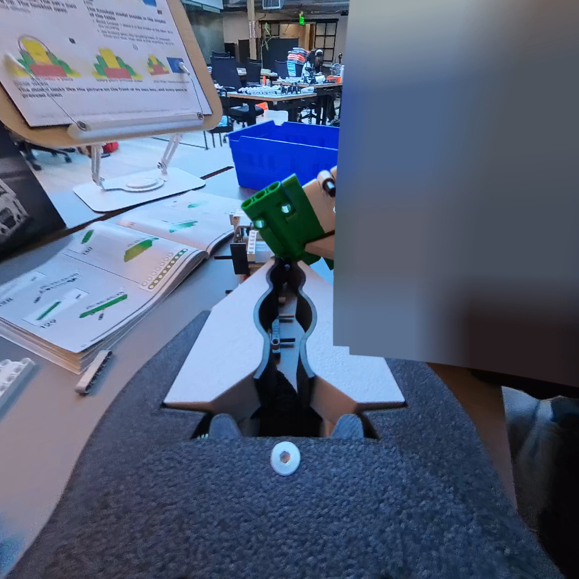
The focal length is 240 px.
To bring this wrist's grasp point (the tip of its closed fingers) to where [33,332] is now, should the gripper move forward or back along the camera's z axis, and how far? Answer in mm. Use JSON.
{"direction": "forward", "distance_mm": 83}

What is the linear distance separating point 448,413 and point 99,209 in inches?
22.07

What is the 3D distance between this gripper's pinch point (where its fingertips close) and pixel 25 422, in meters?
0.232

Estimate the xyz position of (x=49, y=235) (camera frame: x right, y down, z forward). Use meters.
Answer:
(-0.368, -0.082, 0.372)

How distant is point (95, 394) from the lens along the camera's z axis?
0.659 ft

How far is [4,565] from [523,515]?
408 mm

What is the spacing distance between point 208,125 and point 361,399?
57.2 cm

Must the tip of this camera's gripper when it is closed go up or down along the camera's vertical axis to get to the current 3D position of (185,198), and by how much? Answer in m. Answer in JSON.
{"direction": "up", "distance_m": 0.167}

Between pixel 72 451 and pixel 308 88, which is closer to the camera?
pixel 72 451

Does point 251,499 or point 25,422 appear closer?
point 251,499

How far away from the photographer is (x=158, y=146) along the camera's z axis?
3.463 meters

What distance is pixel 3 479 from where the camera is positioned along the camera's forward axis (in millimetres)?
159

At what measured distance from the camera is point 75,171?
104.40 inches

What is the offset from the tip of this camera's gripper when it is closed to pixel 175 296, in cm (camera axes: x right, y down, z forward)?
(-13.5, 2.3, 13.5)

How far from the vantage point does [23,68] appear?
0.999ft

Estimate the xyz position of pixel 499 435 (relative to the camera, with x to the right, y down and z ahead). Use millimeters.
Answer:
(165, 114, 190)

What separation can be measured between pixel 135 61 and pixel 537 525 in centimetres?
77.7

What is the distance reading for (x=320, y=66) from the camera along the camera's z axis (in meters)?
3.964

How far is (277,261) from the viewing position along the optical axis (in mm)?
128

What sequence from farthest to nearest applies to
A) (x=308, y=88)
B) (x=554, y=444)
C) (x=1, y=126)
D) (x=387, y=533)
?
(x=308, y=88)
(x=1, y=126)
(x=554, y=444)
(x=387, y=533)

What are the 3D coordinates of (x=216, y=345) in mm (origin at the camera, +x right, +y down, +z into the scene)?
(-24, 19, 81)

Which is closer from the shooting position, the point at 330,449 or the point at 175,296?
the point at 330,449

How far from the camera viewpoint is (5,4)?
0.978 ft

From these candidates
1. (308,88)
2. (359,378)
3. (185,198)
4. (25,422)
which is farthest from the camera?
(308,88)

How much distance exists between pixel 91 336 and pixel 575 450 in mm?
508

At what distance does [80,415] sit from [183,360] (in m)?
0.188

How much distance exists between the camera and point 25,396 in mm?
197
